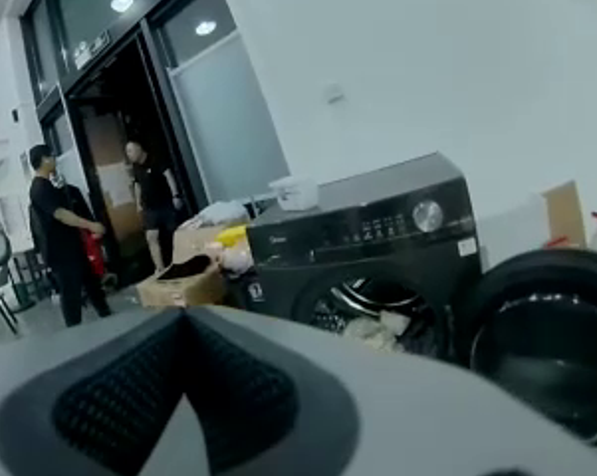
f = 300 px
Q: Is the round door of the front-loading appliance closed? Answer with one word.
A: No
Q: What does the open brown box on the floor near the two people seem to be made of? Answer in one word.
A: Cardboard
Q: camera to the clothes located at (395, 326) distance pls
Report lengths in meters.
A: 1.0 m
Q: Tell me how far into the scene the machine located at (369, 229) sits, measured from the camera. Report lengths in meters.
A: 0.8 m
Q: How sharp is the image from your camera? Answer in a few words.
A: Somewhat blurry and soft
